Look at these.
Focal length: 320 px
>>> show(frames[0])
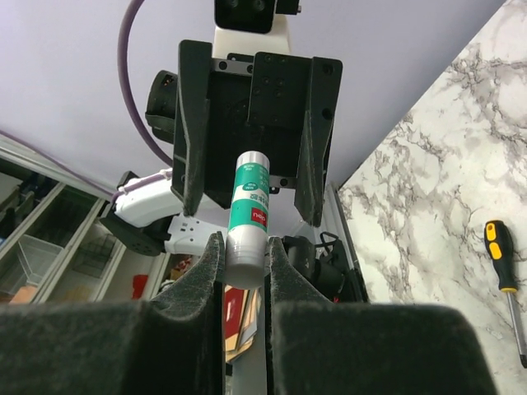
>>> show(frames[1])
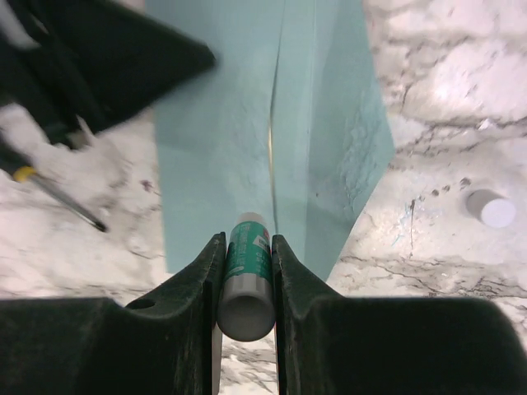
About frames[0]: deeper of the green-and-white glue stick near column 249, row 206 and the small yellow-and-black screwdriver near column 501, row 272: The small yellow-and-black screwdriver.
